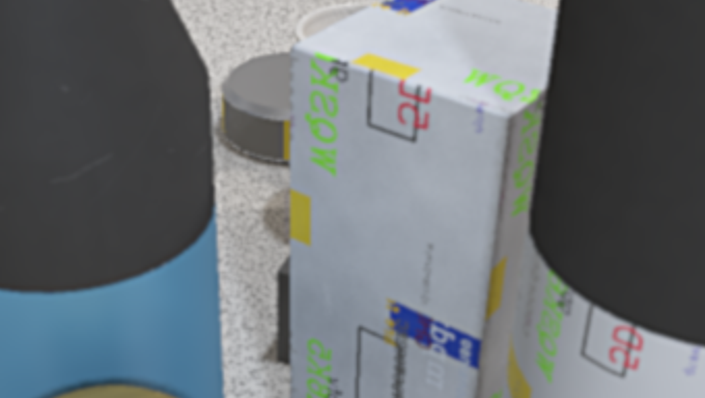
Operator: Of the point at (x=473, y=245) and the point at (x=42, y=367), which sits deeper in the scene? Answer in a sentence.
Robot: Comparing the point at (x=42, y=367) and the point at (x=473, y=245), the more distant object is the point at (x=473, y=245).
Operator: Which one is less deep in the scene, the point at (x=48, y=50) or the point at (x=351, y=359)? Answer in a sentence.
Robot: Looking at the point at (x=48, y=50) and the point at (x=351, y=359), the camera sits closer to the point at (x=48, y=50).
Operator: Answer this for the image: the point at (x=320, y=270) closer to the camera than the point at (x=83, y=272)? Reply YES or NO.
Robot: NO
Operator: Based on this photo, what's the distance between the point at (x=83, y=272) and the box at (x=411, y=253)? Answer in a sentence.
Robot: The distance from the point at (x=83, y=272) to the box at (x=411, y=253) is 0.104 meters.
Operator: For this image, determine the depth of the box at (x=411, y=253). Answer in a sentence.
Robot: Looking through the camera, the box at (x=411, y=253) is about 0.315 meters away.
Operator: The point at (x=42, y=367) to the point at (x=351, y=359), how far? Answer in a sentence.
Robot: A straight line from the point at (x=42, y=367) to the point at (x=351, y=359) would be 0.118 meters long.
